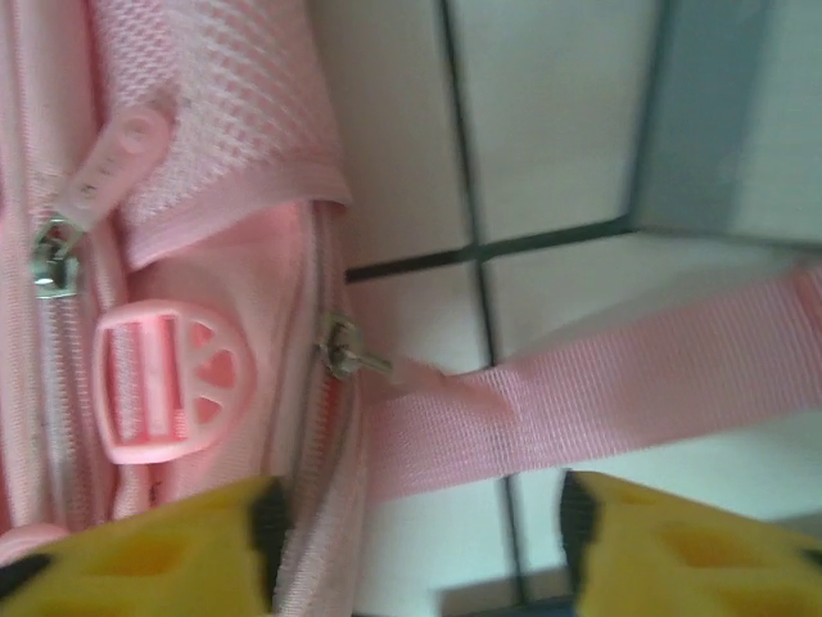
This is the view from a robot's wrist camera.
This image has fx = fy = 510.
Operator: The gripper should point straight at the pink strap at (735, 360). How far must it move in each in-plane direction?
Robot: right by 6.4 cm, up by 1.8 cm
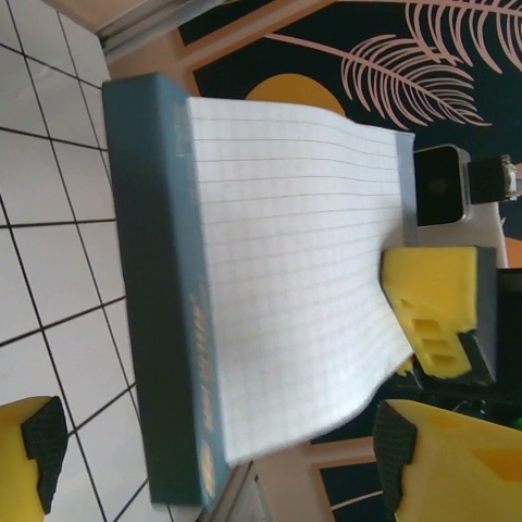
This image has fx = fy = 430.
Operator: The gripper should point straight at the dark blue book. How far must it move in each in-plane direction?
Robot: left by 1.4 cm, up by 6.2 cm
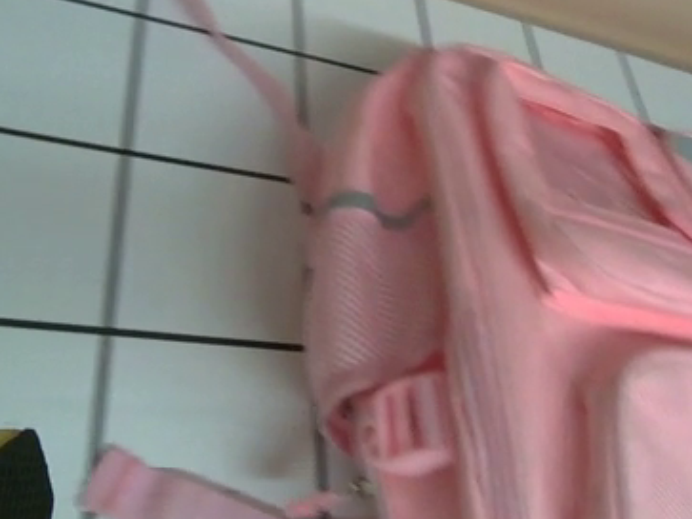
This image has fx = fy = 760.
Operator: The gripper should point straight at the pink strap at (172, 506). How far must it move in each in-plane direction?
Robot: left by 8.6 cm, down by 18.0 cm
